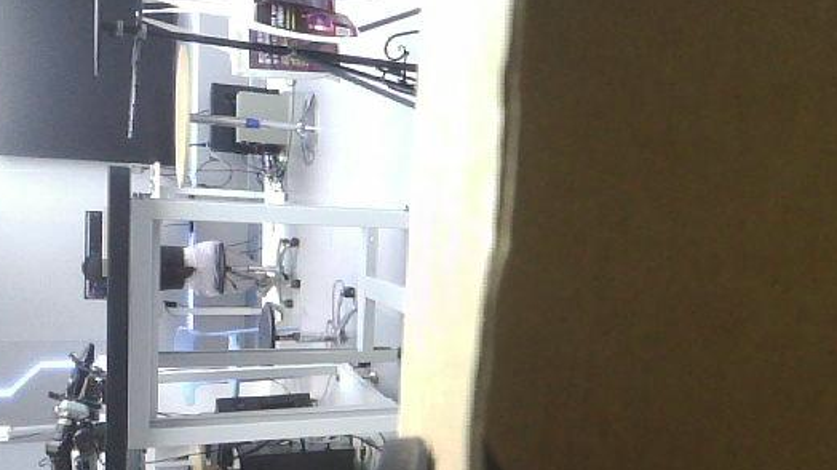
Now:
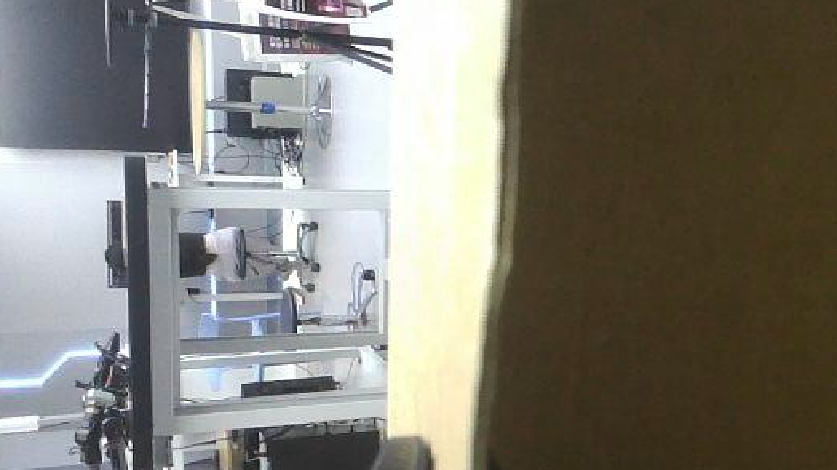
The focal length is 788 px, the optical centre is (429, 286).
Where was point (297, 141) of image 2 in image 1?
[281, 157]
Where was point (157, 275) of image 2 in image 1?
[137, 285]
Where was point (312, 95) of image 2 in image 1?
[297, 111]
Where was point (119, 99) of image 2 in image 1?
[103, 110]
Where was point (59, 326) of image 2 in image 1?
[33, 336]
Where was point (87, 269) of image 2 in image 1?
[62, 280]
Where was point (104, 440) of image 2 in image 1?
[76, 452]
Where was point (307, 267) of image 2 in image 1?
[287, 283]
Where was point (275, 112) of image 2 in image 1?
[260, 128]
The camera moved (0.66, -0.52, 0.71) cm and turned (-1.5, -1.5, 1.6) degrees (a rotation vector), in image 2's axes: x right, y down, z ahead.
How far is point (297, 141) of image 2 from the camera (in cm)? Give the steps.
Match in image 1: (281, 157)
Lens distortion: small
With the camera's turn undone = (281, 157) rotated by (1.5, 1.5, -1.6) degrees = (298, 140)
Disparity in x = 298 - 297 = 1 px, too small to triangulate
Estimated depth: about 511.5 cm
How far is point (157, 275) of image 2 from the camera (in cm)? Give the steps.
Match in image 1: (137, 285)
Lens distortion: small
With the camera's turn undone = (137, 285) rotated by (1.5, 1.5, -1.6) degrees = (160, 272)
Disparity in x = 160 - 157 = 3 px, too small to triangulate
Estimated depth: about 182.0 cm
